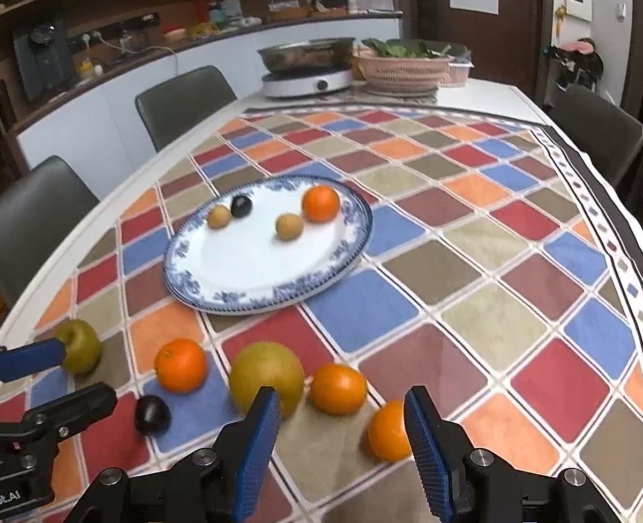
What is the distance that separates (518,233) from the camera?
0.992 feet

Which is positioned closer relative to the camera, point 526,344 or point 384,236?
point 526,344

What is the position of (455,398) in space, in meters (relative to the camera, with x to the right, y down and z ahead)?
(0.086, 0.087, 0.187)

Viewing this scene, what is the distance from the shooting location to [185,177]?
50.1 centimetres

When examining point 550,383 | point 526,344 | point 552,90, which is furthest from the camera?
point 552,90

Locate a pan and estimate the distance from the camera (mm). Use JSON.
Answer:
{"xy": [307, 56], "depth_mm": 690}

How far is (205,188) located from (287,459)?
0.393m

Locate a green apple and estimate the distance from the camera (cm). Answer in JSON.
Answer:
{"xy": [78, 346], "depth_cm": 21.8}

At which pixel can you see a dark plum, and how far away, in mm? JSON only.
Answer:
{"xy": [151, 414], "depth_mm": 182}

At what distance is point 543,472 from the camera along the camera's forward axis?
13.6cm

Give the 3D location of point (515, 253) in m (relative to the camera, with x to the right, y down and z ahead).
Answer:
(0.186, -0.012, 0.280)

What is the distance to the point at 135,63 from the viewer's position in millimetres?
981

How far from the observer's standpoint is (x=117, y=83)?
0.924 meters

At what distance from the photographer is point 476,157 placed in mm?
438

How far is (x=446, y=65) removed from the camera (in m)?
0.638

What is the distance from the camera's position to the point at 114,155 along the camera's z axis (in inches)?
39.15

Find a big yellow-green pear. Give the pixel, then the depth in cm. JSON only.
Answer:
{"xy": [266, 376], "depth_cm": 17.2}

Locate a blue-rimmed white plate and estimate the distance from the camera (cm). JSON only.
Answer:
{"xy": [230, 306], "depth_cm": 25.6}

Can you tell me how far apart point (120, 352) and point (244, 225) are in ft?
0.608

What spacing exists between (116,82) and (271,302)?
3.989 feet

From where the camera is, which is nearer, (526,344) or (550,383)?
(550,383)

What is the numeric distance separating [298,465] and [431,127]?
564 mm
